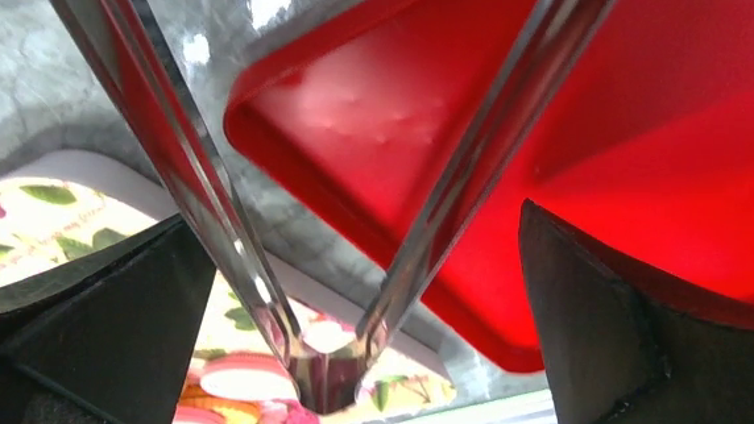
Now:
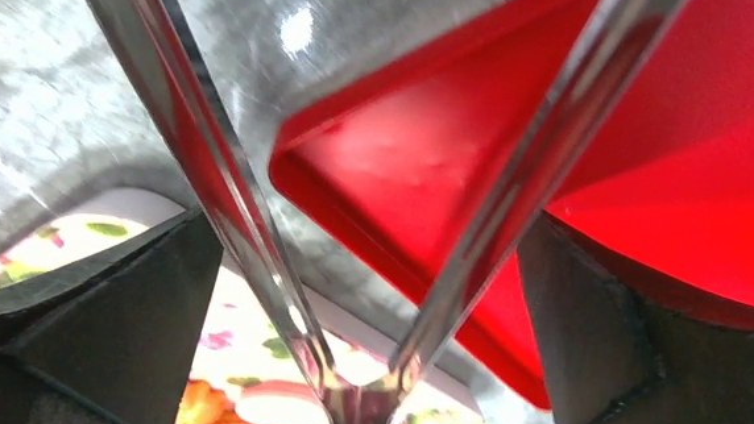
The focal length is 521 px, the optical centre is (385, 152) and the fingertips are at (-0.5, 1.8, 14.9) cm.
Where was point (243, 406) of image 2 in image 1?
[208, 380]
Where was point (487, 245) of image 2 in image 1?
[451, 208]
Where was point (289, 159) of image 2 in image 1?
[246, 115]
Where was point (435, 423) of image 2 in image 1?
[404, 389]
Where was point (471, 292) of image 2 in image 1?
[436, 256]
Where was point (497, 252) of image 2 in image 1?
[461, 215]
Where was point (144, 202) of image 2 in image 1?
[90, 164]
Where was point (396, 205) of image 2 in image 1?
[360, 165]
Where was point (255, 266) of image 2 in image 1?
[215, 234]
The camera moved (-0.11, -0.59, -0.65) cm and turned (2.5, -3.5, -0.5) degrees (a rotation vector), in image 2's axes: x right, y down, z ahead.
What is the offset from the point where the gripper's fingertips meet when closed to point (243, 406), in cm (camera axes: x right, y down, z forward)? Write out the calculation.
In image 1: (208, 380)
Lens distortion: small
Without the rotation = (208, 380) rotated by (-2.5, 3.5, 0.5) degrees = (238, 402)
Shift in x = 238 − 243 = -5 px, too small to triangulate
Depth ≈ 25.0 cm
Right of the camera = (x − centre x) × depth ÷ focal length = (243 − 385) × 25.0 ÷ 521 = -6.8 cm
Down from the camera = (y − centre y) × depth ÷ focal length = (406 − 152) × 25.0 ÷ 521 = 12.2 cm
Offset = (right, down, depth) − fingertips = (-6.8, 12.2, 25.0) − (-0.5, 1.8, 14.9) = (-6.3, 10.4, 10.1) cm
Would closing now pinch that exact spot? no
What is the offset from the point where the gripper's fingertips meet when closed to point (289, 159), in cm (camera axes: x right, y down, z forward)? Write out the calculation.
In image 1: (246, 115)
Lens distortion: small
Without the rotation = (246, 115) rotated by (-2.5, 3.5, 0.5) degrees = (280, 137)
Shift in y = 137 − 159 = -22 px
Pixels from centre = 137 − 152 = -15 px
Depth = (focal length × move down − pixels from centre × move ahead) ÷ shift = (521 × (-0.59) − (-15) × (-0.65)) ÷ (-22) = (-307.39 − 9.75) ÷ (-22) = -317.14 ÷ (-22) = 14.4 cm
Right of the camera = (x − centre x) × depth ÷ focal length = (289 − 385) × 14.4 ÷ 521 = -2.7 cm
Down from the camera = (y − centre y) × depth ÷ focal length = (159 − 152) × 14.4 ÷ 521 = 0.2 cm
Offset = (right, down, depth) − fingertips = (-2.7, 0.2, 14.4) − (-0.5, 1.8, 14.9) = (-2.2, -1.6, -0.5) cm
Would closing now pinch that exact spot? maybe
